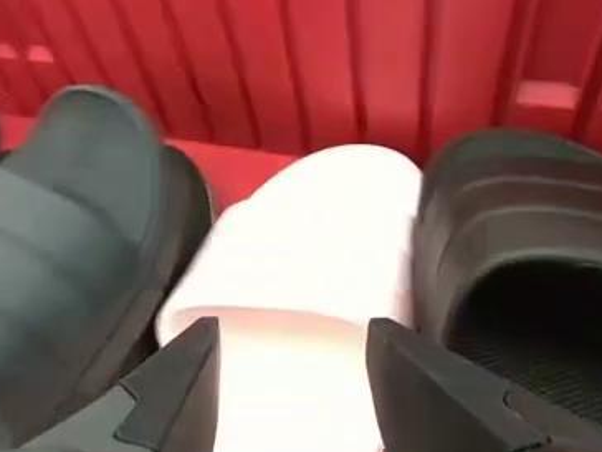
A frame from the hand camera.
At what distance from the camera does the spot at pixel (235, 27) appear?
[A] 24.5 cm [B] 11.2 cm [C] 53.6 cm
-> A
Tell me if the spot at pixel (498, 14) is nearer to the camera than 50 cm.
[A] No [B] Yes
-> B
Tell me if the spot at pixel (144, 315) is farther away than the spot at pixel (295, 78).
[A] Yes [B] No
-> B
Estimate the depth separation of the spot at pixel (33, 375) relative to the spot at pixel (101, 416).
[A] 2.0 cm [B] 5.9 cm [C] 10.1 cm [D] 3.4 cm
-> C
